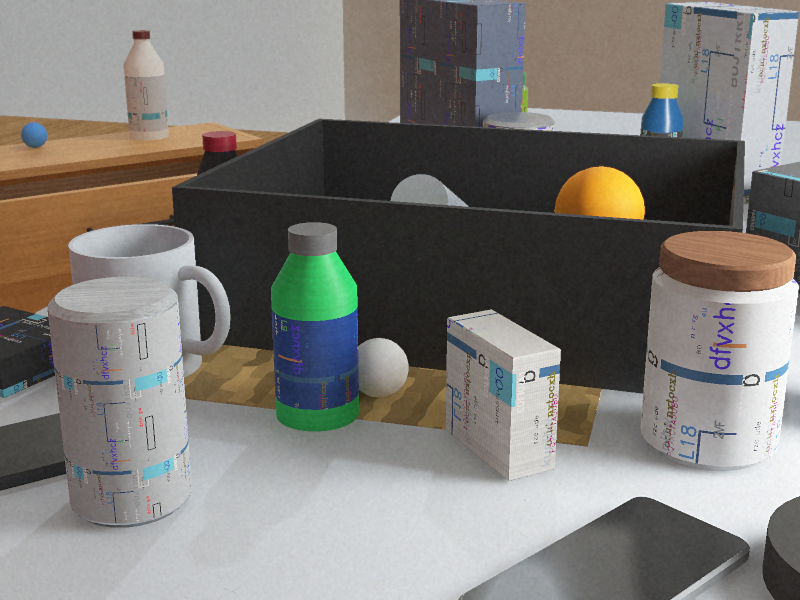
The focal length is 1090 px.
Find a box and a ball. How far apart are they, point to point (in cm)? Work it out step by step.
Box: pixel (732, 75), depth ≈ 120.0 cm
Ball: pixel (381, 367), depth ≈ 71.3 cm
Offset across the image ≈ 47.8 cm
Depth offset = 120.0 − 71.3 = 48.7 cm
Distance = √(offset across the image² + depth offset²) = √(47.8² + 48.7²) = 68.2 cm
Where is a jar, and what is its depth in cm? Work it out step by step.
Position in the image: (718, 348)
Opposite edges: (708, 469), (729, 232)
Span in pixels = √((729 − 708)² + (469 − 232)²) = 238 px
Actual span ≈ 14.1 cm
Distance = focal length × actual span / span in pixels = 1090 × 14.1 / 238 = 64.6 cm
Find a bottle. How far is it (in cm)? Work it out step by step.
Position in the image: (315, 333)
Opposite edges: (313, 222), (316, 430)
Span in pixels = √((316 − 313)² + (430 − 222)²) = 208 px
Actual span ≈ 13.1 cm
Distance = focal length × actual span / span in pixels = 1090 × 13.1 / 208 = 68.6 cm
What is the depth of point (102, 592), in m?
0.53
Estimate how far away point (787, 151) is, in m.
1.51
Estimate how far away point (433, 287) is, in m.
0.76
